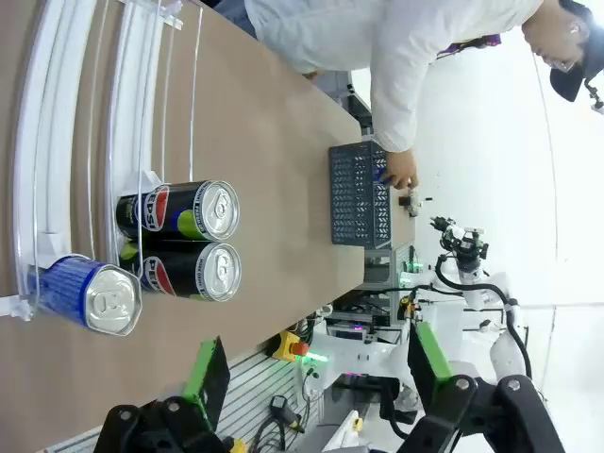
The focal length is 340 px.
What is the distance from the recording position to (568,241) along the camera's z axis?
360.4 cm

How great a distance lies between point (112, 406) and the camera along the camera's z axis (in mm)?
333

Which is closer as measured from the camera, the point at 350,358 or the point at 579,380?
the point at 350,358

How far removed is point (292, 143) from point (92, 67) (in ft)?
1.606

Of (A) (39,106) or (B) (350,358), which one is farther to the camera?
(B) (350,358)

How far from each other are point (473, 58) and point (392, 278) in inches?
146.84

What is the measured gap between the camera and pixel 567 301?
141.07 inches

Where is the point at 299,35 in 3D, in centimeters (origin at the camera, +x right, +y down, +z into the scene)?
(-2.0, -44.8, 64.3)

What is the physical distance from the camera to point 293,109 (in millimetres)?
749

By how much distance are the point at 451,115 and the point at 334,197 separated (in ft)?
14.015

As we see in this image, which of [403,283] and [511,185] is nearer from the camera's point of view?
[403,283]

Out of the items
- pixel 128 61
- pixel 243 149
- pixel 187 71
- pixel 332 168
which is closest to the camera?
pixel 128 61

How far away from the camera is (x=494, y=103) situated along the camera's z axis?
404.1cm

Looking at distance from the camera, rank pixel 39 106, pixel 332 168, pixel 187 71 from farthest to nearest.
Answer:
pixel 332 168 > pixel 187 71 > pixel 39 106

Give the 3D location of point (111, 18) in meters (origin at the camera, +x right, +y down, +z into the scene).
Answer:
(-0.242, -0.277, 0.304)

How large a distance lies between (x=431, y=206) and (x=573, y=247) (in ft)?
6.913

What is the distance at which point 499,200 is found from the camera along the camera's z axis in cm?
407.5

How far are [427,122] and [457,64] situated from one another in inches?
41.29

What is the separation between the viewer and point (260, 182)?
63.0cm

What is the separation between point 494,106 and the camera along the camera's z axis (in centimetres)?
405.4

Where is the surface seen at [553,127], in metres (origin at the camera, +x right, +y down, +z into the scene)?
(3.362, -1.589, 3.664)

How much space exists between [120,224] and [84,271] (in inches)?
6.35

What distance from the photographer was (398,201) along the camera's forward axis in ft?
9.711
